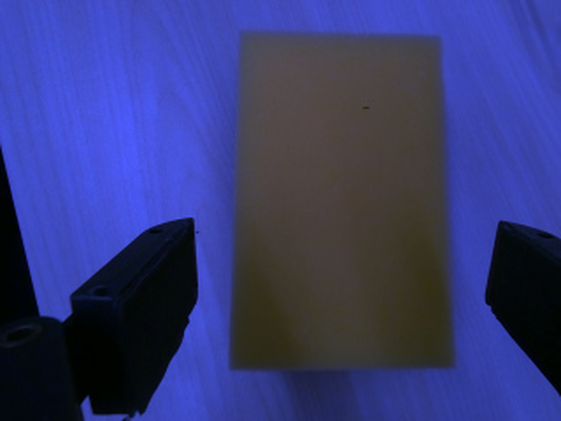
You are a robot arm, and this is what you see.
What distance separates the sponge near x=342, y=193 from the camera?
approximately 4.7 inches
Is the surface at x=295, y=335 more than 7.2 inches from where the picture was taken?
nope
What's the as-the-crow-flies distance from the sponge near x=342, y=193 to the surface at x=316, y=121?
approximately 1.0 inches
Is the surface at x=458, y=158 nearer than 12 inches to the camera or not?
yep
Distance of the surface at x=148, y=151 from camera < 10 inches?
yep
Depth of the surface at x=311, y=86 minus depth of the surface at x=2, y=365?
approximately 2.7 inches
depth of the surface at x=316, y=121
approximately 4.9 inches
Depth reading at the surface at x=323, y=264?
approximately 4.7 inches
